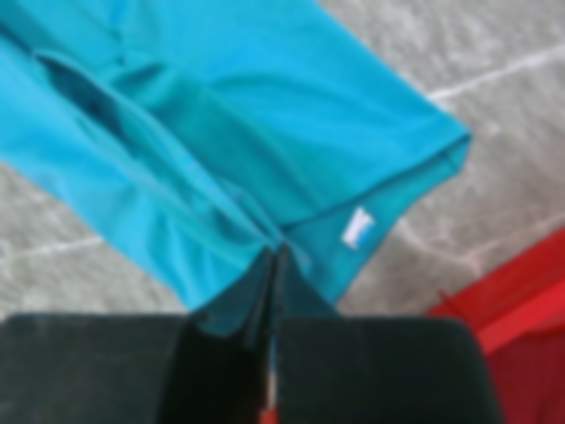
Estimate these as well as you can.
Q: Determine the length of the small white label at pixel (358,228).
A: 2.6 centimetres
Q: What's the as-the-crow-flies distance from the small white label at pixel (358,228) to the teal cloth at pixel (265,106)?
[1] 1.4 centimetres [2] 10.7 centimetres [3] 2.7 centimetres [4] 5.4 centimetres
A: 2
